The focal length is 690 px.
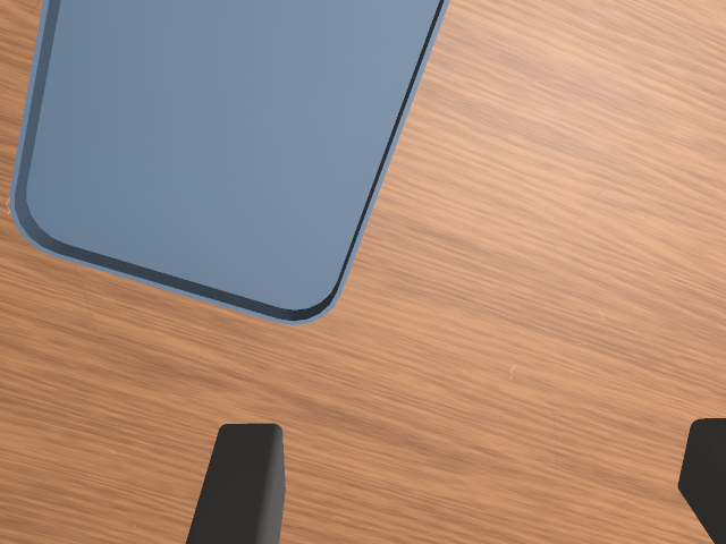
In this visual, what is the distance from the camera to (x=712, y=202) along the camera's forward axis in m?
0.38

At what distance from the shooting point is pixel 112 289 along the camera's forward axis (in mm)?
388

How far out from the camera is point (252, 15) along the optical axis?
0.34 meters

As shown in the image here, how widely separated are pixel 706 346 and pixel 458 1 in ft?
0.83

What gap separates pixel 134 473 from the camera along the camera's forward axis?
1.425ft

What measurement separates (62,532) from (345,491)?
187 mm

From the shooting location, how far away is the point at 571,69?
353mm

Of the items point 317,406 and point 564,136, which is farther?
point 317,406

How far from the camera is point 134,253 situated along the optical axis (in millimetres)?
377

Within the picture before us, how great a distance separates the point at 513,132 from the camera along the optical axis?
364 millimetres

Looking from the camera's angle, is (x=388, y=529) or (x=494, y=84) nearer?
(x=494, y=84)

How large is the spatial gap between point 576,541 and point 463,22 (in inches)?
13.68

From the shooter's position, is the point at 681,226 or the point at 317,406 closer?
the point at 681,226

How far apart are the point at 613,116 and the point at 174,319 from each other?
267 mm

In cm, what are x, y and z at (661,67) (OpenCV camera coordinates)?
(15.4, -10.6, 35.5)

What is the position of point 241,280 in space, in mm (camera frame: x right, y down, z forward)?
(-68, 5, 386)

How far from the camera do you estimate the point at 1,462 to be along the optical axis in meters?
0.43
